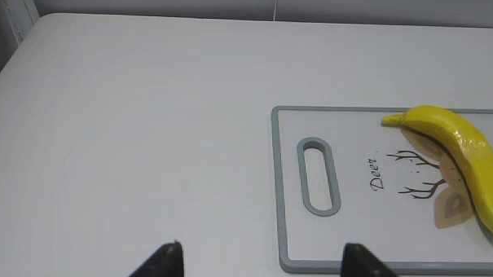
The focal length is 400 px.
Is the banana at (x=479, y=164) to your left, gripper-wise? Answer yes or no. No.
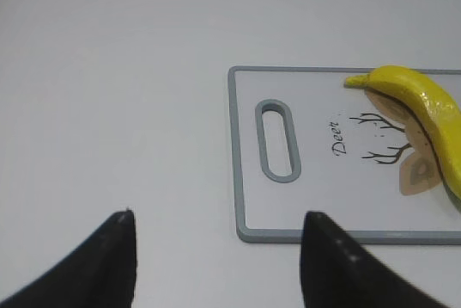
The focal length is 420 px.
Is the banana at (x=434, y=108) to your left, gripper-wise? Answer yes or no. No.
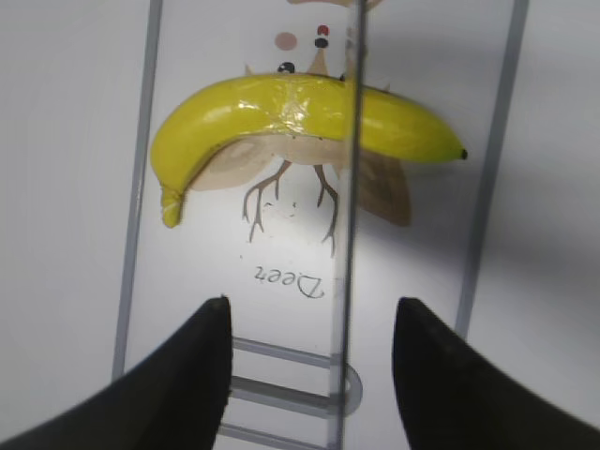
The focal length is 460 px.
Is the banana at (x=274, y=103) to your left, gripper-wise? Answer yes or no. Yes.
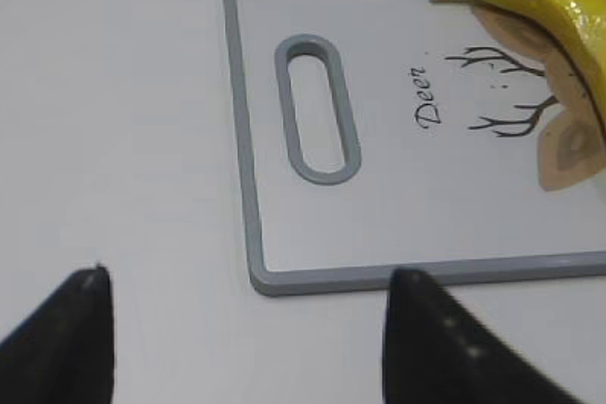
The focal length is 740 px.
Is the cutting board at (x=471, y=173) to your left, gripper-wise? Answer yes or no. No.
